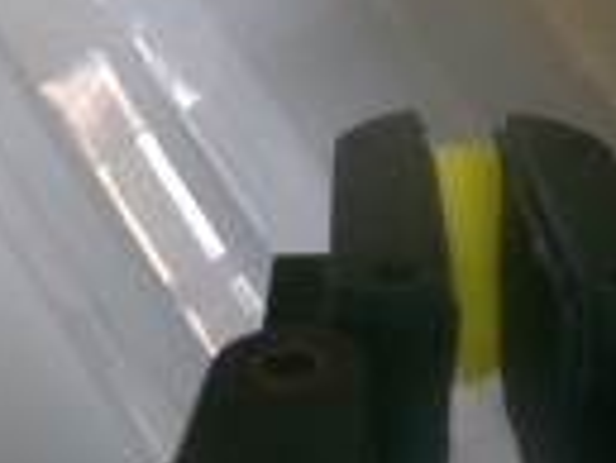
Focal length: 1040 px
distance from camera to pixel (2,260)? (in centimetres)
Its depth is about 21.2 cm.
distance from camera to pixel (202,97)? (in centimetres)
Its depth is about 20.9 cm.
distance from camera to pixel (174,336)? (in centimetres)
Its depth is about 20.7 cm.
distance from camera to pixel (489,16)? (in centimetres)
Its depth is about 20.4 cm.
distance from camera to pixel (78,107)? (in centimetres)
Its depth is about 21.1 cm.
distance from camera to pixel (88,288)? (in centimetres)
Its depth is about 20.9 cm.
